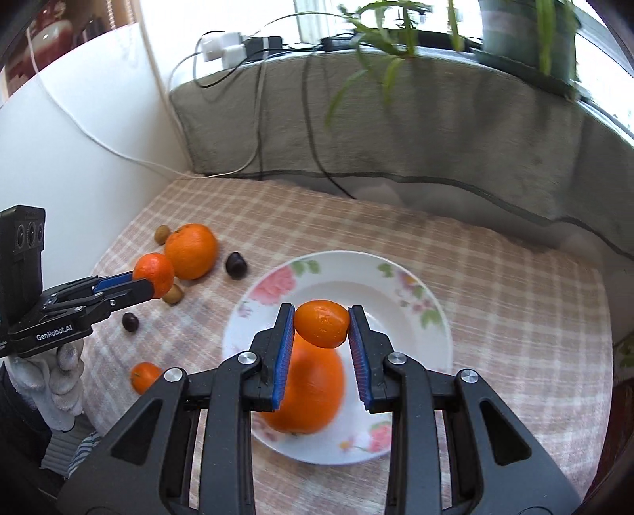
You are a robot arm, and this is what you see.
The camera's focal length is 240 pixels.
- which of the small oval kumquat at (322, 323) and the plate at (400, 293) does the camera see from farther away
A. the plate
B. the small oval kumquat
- A
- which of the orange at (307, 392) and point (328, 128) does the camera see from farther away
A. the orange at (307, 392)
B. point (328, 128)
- B
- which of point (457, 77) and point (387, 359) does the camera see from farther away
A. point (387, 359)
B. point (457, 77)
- B
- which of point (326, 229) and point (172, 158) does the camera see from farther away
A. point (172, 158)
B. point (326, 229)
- A
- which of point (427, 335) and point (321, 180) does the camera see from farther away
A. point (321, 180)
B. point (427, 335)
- A
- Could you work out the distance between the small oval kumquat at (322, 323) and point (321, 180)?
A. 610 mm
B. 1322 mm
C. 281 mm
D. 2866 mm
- C
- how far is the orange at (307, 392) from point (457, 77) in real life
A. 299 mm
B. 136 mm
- A
